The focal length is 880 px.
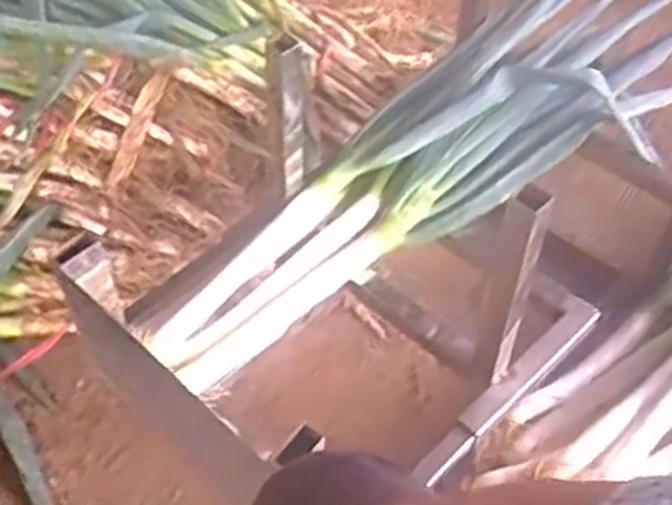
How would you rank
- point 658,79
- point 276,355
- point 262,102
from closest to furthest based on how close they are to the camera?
point 276,355, point 262,102, point 658,79

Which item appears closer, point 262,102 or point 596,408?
point 596,408

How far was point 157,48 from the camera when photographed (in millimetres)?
1133

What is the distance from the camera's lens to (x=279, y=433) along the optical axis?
0.990m

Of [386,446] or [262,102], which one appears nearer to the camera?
[386,446]

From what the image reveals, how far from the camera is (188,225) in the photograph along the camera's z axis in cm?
110.9

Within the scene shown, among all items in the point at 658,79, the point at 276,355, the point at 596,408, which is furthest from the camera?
the point at 658,79

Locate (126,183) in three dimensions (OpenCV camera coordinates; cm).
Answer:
(-26.6, -8.8, 111.6)

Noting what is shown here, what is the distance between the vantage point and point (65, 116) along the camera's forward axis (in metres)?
1.121

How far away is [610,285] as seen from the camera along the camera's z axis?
122.5 centimetres

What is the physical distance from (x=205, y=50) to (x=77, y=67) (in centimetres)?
17.4

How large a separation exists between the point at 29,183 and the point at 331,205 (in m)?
0.420

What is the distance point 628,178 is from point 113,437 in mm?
692

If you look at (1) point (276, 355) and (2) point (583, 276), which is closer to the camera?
(1) point (276, 355)

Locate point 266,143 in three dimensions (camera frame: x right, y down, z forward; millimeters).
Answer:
(-92, -144, 1163)

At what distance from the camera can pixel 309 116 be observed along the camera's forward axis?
1.223m

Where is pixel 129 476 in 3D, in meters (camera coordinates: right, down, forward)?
(-0.226, 0.244, 0.975)

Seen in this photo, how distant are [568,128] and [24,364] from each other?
70.6cm

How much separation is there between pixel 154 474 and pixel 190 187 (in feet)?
1.230

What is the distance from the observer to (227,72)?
117.3 centimetres

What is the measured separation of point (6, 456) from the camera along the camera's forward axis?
99.2cm

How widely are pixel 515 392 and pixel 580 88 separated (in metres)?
0.376

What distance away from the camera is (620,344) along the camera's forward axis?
1.027 m
